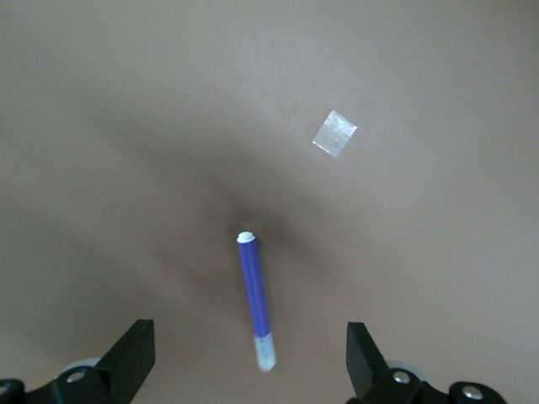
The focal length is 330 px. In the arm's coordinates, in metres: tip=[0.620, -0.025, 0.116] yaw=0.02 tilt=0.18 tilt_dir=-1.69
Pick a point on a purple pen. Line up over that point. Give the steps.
Purple pen: at (248, 247)
Where the gripper would land: (263, 239)
Error right in the image ≈ -0.012 m
Error up in the image ≈ -0.004 m
Image right, in the arm's axes = (cos(yaw), sin(yaw)) = (cos(0.02), sin(0.02)) = (1.000, 0.020)
Image up, in the arm's axes = (-sin(yaw), cos(yaw)) = (-0.020, 1.000)
Move = error right · image right + error up · image up = -0.012 · (1.000, 0.020) + (-0.004) · (-0.020, 1.000) = (-0.012, -0.004) m
Goal = tip + move = (0.620, -0.025) + (-0.012, -0.004) = (0.608, -0.029) m
Length of the move = √((-0.012)² + (-0.004)²) = 0.013 m
Already lined up (within 0.02 m)? 0.013 < 0.02, so yes
